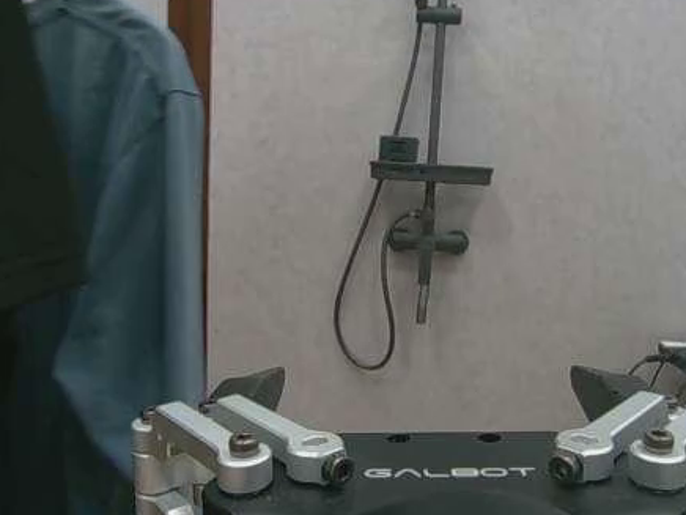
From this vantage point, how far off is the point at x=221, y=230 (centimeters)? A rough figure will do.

around 161 cm

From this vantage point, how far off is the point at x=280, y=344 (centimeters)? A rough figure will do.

around 162 cm

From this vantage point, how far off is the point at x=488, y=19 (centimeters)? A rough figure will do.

around 143 cm

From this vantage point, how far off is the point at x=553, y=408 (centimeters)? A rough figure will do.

around 152 cm

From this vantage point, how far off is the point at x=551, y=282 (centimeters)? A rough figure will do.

around 148 cm

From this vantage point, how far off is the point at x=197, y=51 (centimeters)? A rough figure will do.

around 72 cm

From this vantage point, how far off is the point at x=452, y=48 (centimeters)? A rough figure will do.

around 146 cm

